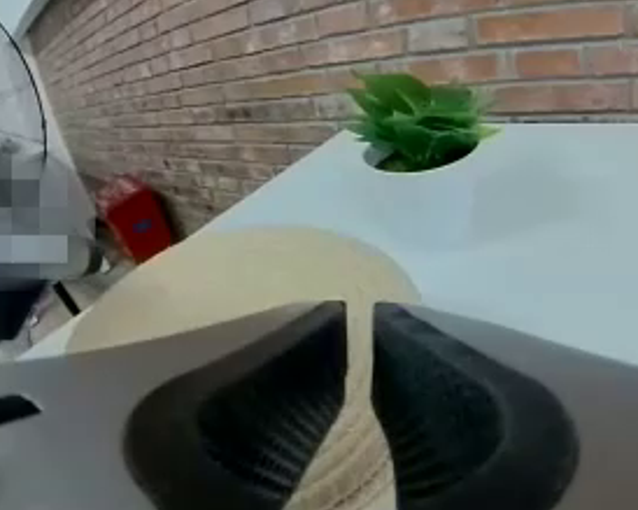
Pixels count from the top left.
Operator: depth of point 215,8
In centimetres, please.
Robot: 72cm
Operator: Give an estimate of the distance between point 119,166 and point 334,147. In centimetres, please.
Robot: 147cm
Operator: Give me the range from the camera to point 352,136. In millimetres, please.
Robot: 643mm
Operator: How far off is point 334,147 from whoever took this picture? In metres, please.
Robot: 0.62m
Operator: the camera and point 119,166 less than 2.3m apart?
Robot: yep
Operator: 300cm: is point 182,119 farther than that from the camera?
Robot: nope
